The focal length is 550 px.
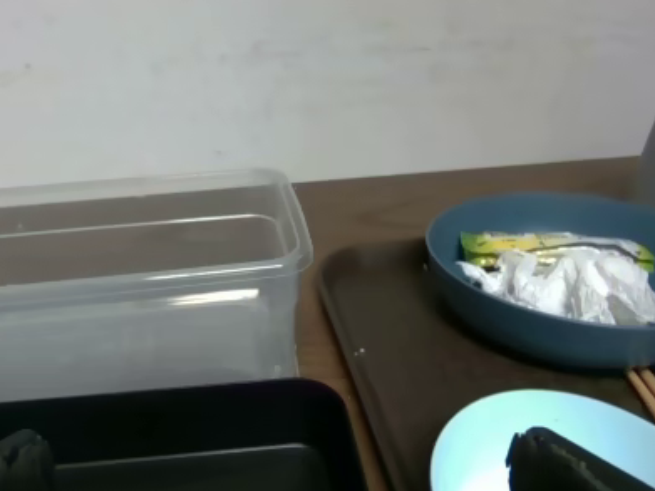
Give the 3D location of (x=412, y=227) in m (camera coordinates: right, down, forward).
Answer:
(0.081, -0.017, 0.534)

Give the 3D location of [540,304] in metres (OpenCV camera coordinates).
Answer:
(0.141, 0.039, 0.374)

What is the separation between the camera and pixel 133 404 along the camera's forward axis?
27.0cm

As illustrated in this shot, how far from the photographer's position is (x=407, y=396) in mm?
333

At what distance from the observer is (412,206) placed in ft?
1.887

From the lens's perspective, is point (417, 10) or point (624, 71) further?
point (624, 71)

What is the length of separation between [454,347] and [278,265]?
6.52 inches

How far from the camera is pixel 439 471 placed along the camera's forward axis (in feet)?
0.777

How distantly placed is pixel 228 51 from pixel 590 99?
1.360ft

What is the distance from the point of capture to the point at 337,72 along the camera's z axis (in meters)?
0.581

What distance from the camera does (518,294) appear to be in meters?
0.385

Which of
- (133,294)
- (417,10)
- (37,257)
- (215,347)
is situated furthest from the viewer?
(417,10)

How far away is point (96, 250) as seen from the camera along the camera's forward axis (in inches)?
14.92

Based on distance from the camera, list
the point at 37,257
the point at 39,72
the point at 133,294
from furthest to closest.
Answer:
the point at 39,72 > the point at 37,257 > the point at 133,294

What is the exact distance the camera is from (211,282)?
10.47 inches

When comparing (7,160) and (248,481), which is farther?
(7,160)

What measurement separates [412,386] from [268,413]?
0.327 feet

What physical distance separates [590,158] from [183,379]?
58.8 cm

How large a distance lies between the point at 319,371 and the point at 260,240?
0.336 ft

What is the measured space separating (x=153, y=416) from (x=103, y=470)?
0.134 ft

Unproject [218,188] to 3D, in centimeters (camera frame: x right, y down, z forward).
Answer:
(-7.7, -4.0, 37.7)

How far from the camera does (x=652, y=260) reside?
0.415 m

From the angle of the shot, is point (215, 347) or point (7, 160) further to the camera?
point (7, 160)
